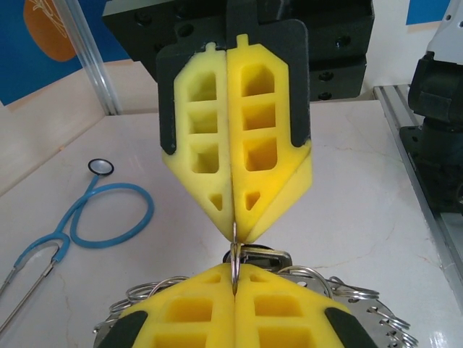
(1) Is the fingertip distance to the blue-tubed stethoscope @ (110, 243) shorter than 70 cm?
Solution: yep
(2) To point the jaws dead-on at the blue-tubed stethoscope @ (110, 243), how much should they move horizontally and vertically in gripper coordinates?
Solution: left 16.7 cm and down 17.8 cm
